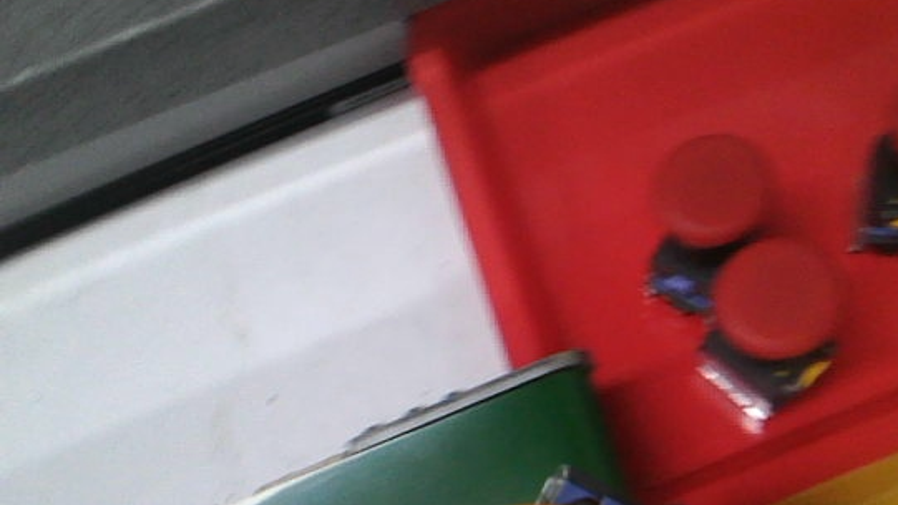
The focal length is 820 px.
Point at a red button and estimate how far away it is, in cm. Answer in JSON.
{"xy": [775, 291], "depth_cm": 24.9}
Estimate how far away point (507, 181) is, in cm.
35.7
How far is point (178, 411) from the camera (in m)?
0.352
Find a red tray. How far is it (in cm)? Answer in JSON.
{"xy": [561, 87], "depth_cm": 37.1}
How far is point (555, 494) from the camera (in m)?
0.121
